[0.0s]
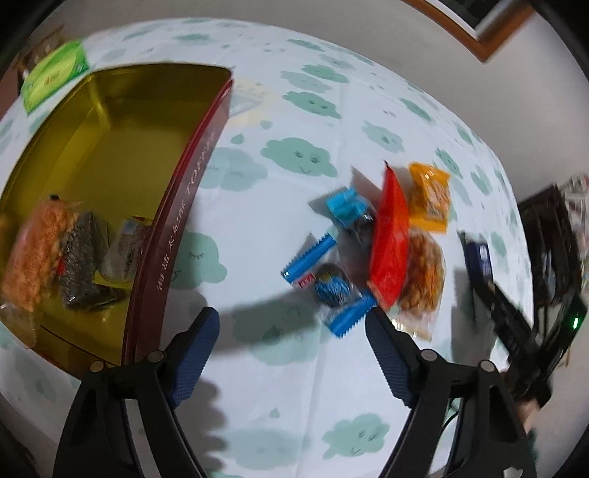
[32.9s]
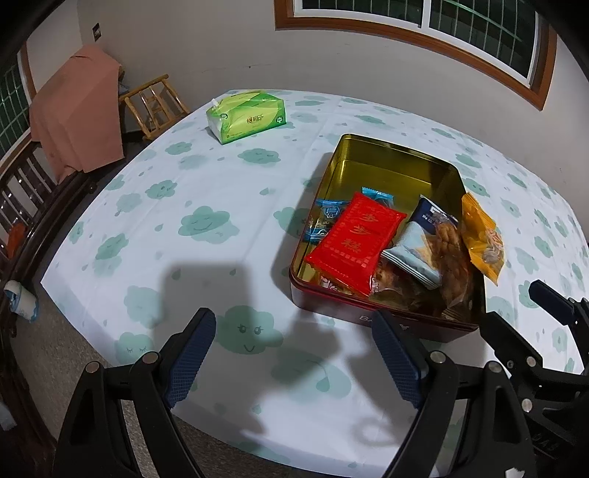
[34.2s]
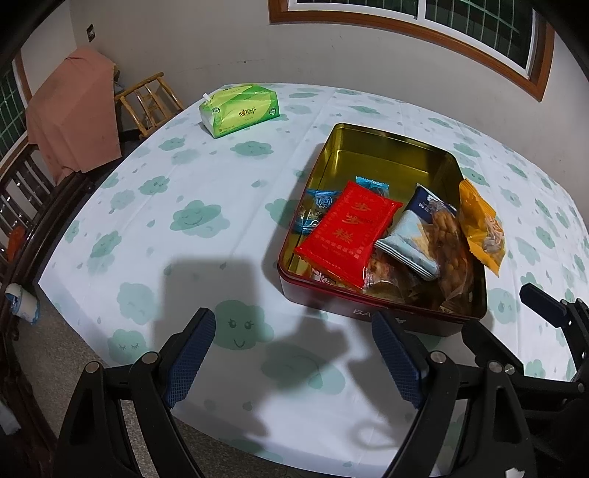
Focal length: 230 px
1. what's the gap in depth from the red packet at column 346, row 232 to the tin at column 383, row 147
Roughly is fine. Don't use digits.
Nine centimetres.
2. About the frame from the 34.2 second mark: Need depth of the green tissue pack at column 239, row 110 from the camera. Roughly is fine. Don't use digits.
Thirty-four centimetres.
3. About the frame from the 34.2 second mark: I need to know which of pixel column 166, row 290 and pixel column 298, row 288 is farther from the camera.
Pixel column 166, row 290.
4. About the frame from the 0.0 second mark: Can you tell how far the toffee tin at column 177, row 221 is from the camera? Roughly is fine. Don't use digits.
Twelve centimetres.
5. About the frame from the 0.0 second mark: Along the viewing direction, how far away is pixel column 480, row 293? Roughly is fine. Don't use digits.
Nineteen centimetres.
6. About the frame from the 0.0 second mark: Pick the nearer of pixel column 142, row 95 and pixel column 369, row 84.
Pixel column 142, row 95.
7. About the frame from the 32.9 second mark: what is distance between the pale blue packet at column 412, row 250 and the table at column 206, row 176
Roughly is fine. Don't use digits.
Twenty-nine centimetres.
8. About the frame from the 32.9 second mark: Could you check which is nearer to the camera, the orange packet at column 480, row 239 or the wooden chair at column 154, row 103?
The orange packet.
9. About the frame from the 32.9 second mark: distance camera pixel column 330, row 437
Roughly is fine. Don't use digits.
Thirteen centimetres.
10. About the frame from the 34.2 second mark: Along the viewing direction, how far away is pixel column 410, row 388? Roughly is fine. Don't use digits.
Six centimetres.
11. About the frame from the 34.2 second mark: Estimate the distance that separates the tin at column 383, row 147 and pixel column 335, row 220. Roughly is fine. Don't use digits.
Seventeen centimetres.
